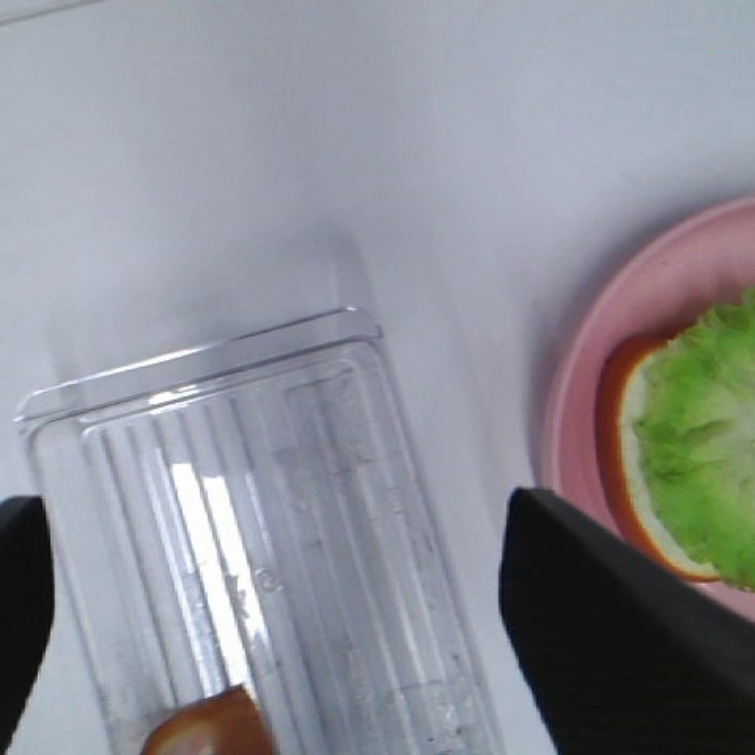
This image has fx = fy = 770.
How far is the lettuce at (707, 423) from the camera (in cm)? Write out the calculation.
True span ≈ 9.3 cm
Edges: (707, 312), (707, 560)
Span in the image = 560 - 312 = 248 px
Distance from the camera = focal length · true span / span in the image = 770 · 9.3 / 248 = 28.9 cm
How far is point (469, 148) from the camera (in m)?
0.32
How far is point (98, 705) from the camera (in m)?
0.32
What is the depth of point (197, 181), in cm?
32.3
